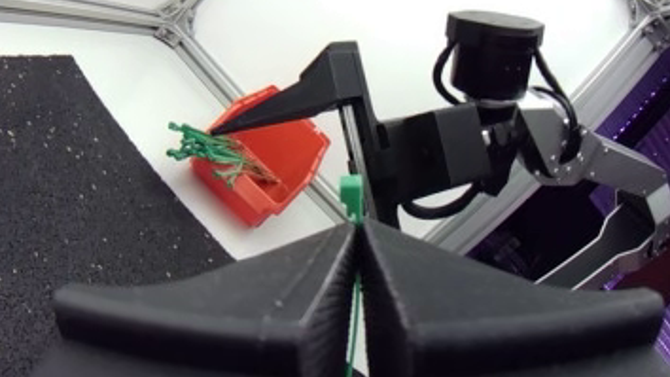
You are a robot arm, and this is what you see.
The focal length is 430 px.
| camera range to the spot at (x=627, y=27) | 26.6 in |
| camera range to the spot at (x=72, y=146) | 15.8 in |
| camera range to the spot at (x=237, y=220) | 23.4 in |
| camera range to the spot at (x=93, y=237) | 13.9 in |
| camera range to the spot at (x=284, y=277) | 2.5 in |
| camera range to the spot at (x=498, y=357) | 1.6 in |
